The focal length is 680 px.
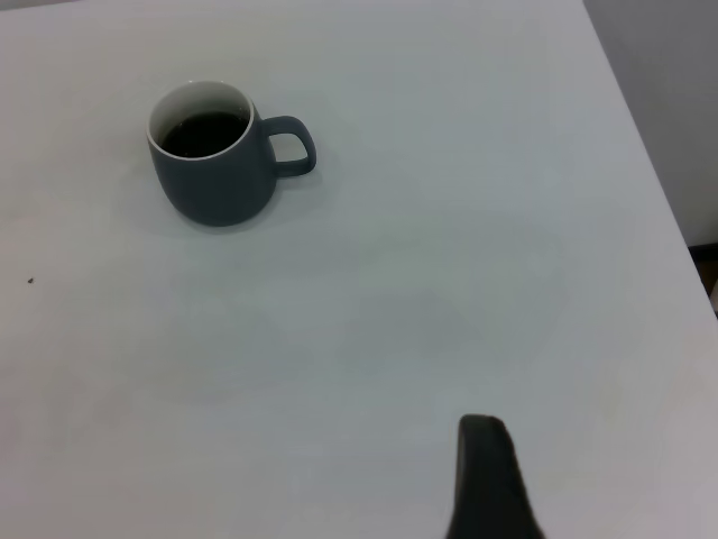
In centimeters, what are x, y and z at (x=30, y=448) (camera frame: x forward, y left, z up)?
(48.0, 22.4, -12.1)

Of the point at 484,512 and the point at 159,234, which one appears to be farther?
the point at 159,234

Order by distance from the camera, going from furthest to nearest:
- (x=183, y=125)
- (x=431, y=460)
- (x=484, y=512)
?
(x=183, y=125)
(x=431, y=460)
(x=484, y=512)

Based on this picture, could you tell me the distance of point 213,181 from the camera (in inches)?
20.37

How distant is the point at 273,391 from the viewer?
0.492m

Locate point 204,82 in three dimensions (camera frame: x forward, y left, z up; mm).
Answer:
(557, 120, 157)

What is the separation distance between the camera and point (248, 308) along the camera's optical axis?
1.730 feet

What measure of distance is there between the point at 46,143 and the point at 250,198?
20.6 cm

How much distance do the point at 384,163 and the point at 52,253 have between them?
0.932 ft

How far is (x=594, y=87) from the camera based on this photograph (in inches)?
24.80

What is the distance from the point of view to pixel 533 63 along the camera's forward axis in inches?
25.48

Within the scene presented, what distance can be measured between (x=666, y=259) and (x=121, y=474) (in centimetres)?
43.4

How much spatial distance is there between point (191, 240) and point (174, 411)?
145 mm

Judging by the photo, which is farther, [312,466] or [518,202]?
[518,202]

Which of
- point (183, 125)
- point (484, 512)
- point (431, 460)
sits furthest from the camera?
point (183, 125)

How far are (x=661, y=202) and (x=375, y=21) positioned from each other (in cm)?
32.2

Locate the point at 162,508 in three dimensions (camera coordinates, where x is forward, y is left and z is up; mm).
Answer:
(451, 125, -153)

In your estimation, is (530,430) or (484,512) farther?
(530,430)

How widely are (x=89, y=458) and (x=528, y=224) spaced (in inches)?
14.73

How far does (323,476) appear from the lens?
1.501ft

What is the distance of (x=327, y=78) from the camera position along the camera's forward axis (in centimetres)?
64.3

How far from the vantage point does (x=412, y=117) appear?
616 millimetres

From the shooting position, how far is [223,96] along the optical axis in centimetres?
56.1
